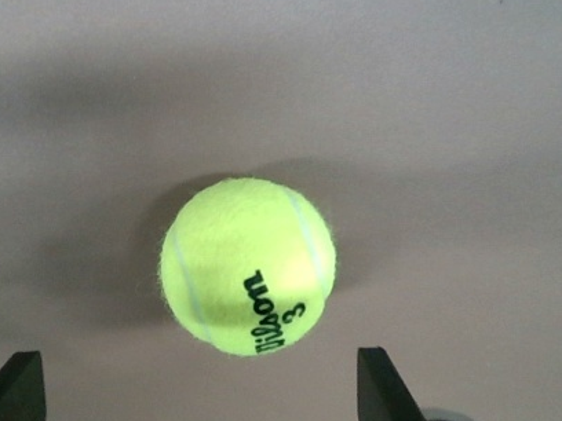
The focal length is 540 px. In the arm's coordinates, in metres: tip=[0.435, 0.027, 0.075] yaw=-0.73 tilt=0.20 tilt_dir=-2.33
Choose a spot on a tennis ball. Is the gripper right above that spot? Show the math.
Tennis ball: pixel (250, 256)
Going straight down, the gripper lands at: (204, 319)
Error right in the picture ≈ 0.015 m
Error up in the picture ≈ 0.023 m
Picture right, in the arm's axes = (cos(yaw), sin(yaw)) = (cos(-0.73), sin(-0.73)) = (0.745, -0.667)
Picture up, in the arm's axes = (-sin(yaw), cos(yaw)) = (0.667, 0.745)
Move = error right * picture right + error up * picture up = 0.015 * (0.745, -0.667) + 0.023 * (0.667, 0.745) = (0.027, 0.007) m
Target = tip + move = (0.435, 0.027) + (0.027, 0.007) = (0.462, 0.034) m
Distance to move = sqrt(0.027^2 + 0.007^2) = 0.028 m
Lined up (within 0.02 m)? 0.028 >= 0.02, so no
